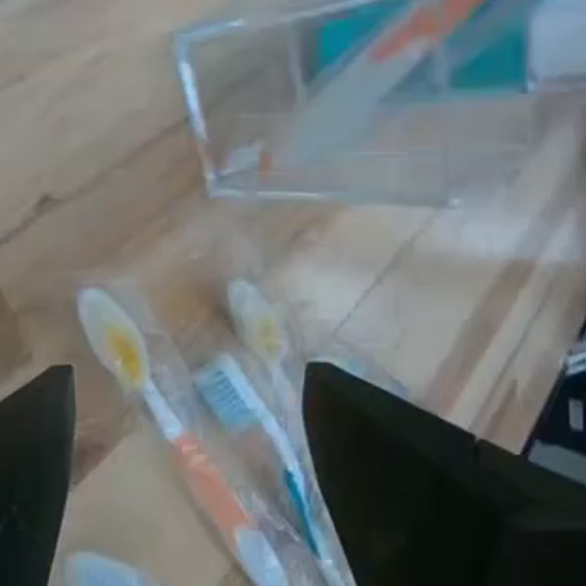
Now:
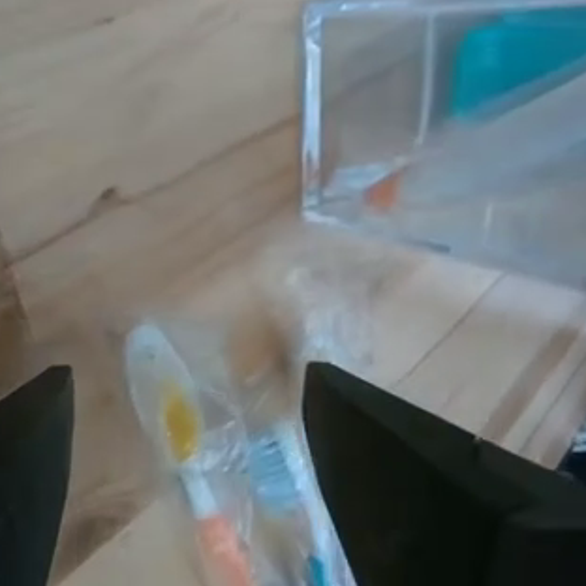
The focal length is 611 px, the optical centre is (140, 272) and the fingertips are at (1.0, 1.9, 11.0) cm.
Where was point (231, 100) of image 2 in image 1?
[128, 115]
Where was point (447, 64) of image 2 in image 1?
[311, 56]
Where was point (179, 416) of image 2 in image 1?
[125, 349]
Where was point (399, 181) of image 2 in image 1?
[272, 153]
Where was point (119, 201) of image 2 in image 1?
[57, 201]
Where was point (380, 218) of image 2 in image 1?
[277, 182]
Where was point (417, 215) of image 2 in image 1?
[309, 173]
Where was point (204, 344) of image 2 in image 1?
[145, 299]
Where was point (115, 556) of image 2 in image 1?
[106, 472]
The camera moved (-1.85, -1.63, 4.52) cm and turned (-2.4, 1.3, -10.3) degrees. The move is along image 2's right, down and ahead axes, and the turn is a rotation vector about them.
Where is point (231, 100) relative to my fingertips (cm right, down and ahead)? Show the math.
Same point in image 1: (128, 115)
Lens distortion: small
With the camera's turn undone = (128, 115) rotated by (2.4, -1.3, 10.3) degrees = (145, 87)
Shift in x = 145 - 231 = -86 px
Pixels from centre = 145 - 140 = 5 px
Depth = (focal length * move right - pixels from centre * move ahead) / shift = (611 * (-1.85) - 5 * 4.52) / (-86) = (-1130.35 - 22.6) / (-86) = -1152.95 / (-86) = 13.4 cm
Right of the camera = (x - centre x) * depth / focal length = (231 - 140) * 13.4 / 611 = 2.0 cm
Down from the camera = (y - centre y) * depth / focal length = (100 - 272) * 13.4 / 611 = -3.8 cm
Offset = (right, down, depth) - fingertips = (2.0, -3.8, 13.4) - (1.0, 1.9, 11.0) = (1.0, -5.7, 2.4) cm
Would the fingertips close on that exact spot? no
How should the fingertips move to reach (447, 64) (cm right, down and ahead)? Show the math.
Same point in image 1: (311, 56)
Lens distortion: small
With the camera's turn undone = (311, 56) rotated by (2.4, -1.3, 10.3) degrees = (337, 62)
Shift in x = 337 - 447 = -110 px
Pixels from centre = 337 - 140 = 197 px
Depth = (focal length * move right - pixels from centre * move ahead) / shift = (611 * (-1.85) - 197 * 4.52) / (-110) = (-1130.35 - 890.44) / (-110) = -2020.79 / (-110) = 18.4 cm
Right of the camera ~ 9.4 cm
Down from the camera ~ -6.3 cm
Offset = (right, down, depth) - fingertips = (9.4, -6.3, 18.4) - (1.0, 1.9, 11.0) = (8.4, -8.2, 7.4) cm
Would the fingertips close on that exact spot? no
